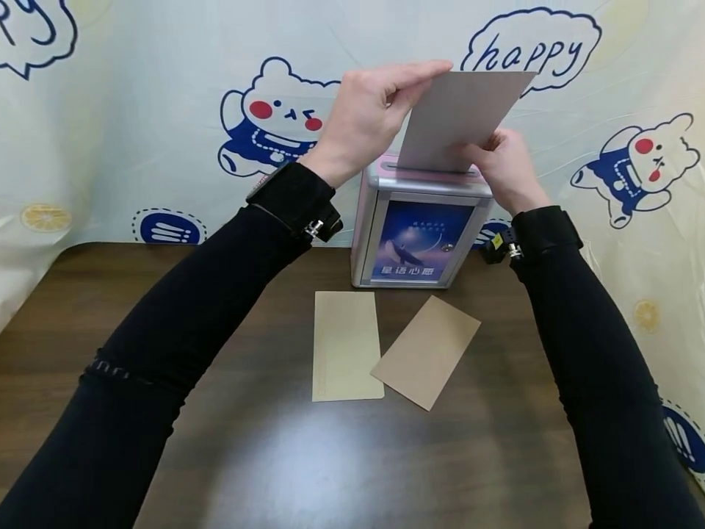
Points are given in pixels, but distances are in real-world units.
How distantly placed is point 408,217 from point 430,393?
1.020ft

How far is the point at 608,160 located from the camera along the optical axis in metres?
0.60

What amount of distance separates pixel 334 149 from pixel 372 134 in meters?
0.04

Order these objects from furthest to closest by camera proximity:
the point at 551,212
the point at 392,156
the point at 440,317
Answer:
the point at 440,317 → the point at 392,156 → the point at 551,212

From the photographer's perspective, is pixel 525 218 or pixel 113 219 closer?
pixel 525 218

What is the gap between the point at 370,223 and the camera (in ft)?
1.75

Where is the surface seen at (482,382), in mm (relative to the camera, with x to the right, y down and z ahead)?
(217, 218, 553)

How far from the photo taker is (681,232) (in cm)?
45.4

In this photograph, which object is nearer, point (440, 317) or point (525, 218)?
point (525, 218)

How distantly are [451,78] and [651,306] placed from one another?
510mm

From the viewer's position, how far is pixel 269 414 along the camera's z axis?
19.74 inches

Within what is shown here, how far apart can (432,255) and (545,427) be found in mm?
349

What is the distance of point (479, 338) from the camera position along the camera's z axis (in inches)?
24.07

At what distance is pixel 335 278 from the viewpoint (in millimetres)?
694

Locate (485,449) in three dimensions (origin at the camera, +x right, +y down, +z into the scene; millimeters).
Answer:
(193, 297, 481)

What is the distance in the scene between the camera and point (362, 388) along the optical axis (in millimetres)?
527

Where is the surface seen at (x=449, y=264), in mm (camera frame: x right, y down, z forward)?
(180, 1, 624)

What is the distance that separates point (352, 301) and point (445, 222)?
23.8cm

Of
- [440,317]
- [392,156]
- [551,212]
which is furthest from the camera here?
[440,317]

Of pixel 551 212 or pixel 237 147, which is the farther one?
pixel 237 147

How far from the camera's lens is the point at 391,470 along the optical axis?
0.46m

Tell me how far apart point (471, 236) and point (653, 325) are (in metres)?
0.34

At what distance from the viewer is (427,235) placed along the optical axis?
22.06 inches
